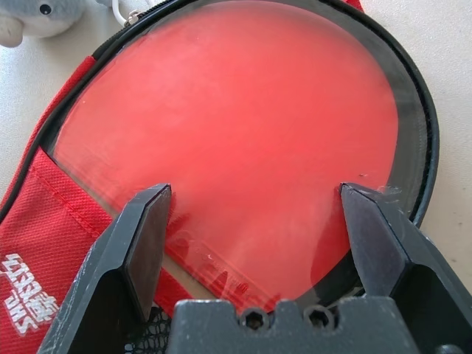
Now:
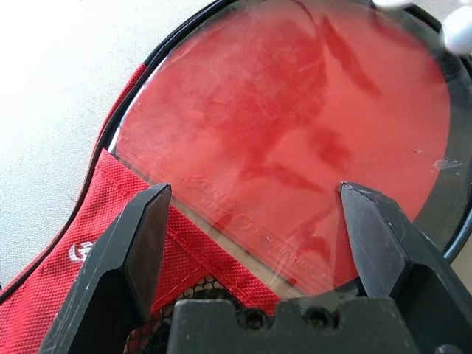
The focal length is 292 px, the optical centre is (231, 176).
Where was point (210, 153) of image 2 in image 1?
[160, 168]
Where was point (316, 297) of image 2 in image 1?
hidden
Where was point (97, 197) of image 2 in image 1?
[30, 204]
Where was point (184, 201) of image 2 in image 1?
hidden
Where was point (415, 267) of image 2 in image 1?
on the gripper
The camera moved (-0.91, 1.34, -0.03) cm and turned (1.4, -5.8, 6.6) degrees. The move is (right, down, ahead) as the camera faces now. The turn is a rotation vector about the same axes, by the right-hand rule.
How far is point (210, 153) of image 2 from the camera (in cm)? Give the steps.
Match in image 1: (160, 168)
Lens distortion: small
With the camera's turn undone = (160, 168) rotated by (-1.4, 5.8, -6.6) degrees = (191, 182)
Parallax in y = 182 - 153 = 29 px
Pixels from centre = 182 - 176 = 6 px
Depth = (focal length · move down - pixels from centre · move ahead) / parallax = (292 · 1.34 - 6 · (-0.03)) / 29 = (391.28 - (-0.18)) / 29 = 391.46 / 29 = 13.5 cm
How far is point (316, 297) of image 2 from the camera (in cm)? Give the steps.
Match in image 1: hidden, so can't triangulate
Depth ≈ 11.4 cm
